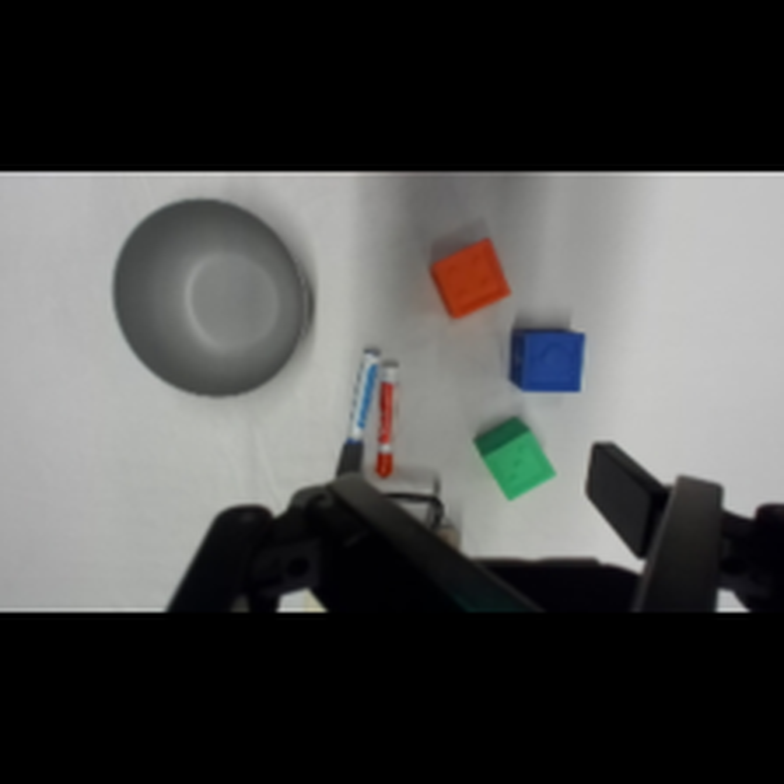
the blue cube at pixel (544, 362) physical width (millimeters)	62
the orange-red cube at pixel (470, 278) aperture needed (millimeters)	52
gripper opening for the green cube at pixel (512, 453) (millimeters)	50
